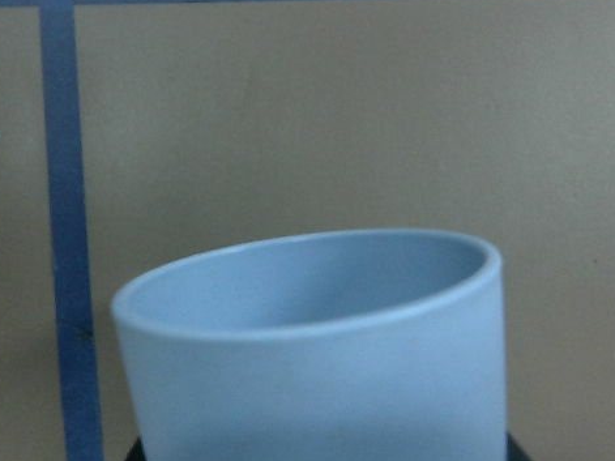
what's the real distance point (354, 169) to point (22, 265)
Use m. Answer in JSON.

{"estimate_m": 0.103}

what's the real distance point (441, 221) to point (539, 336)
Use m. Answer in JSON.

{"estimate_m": 0.048}

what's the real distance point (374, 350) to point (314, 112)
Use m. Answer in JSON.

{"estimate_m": 0.097}

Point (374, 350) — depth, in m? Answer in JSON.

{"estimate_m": 0.116}

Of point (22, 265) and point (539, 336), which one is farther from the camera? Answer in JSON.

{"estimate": "point (539, 336)"}

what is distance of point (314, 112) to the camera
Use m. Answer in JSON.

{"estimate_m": 0.192}

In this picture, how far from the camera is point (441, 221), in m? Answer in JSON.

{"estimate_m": 0.195}

